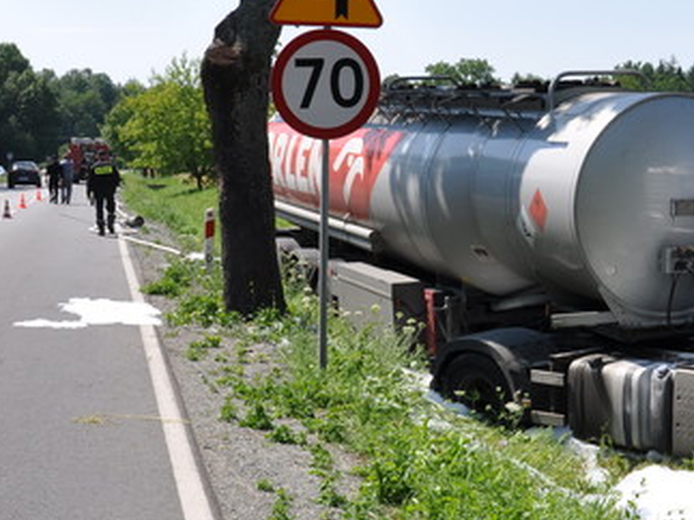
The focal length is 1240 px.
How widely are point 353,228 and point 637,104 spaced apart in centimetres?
482

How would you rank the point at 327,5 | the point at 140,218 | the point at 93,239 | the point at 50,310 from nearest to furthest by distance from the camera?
the point at 327,5, the point at 50,310, the point at 93,239, the point at 140,218

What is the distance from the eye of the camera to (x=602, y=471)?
8977 millimetres

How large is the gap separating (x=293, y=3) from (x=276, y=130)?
8.97 meters

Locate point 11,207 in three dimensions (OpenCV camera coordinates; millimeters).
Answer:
(-12618, -1916, 50155)

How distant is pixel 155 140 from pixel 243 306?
52.1 metres

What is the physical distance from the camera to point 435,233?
1186cm

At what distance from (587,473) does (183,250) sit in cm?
1845

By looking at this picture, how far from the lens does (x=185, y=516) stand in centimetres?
684

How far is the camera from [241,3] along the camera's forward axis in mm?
14815

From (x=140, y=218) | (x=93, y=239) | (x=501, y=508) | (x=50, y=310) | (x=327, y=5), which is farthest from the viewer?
(x=140, y=218)

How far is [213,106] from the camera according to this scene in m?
15.0

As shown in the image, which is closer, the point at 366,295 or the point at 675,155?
the point at 675,155

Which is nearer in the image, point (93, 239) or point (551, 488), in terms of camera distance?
point (551, 488)

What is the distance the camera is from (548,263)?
10.1 metres

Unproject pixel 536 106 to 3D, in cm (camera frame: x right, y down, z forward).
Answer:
(164, -134, 1077)

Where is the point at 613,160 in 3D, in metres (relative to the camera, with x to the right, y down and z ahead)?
(2.09, -0.79, 9.62)

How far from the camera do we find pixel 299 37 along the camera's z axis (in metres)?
9.48

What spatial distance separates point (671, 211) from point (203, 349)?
5.07 m

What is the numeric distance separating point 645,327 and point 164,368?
14.9 feet

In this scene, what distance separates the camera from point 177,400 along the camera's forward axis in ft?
33.5

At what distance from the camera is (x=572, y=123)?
10.0m

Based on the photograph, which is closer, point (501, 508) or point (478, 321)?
point (501, 508)
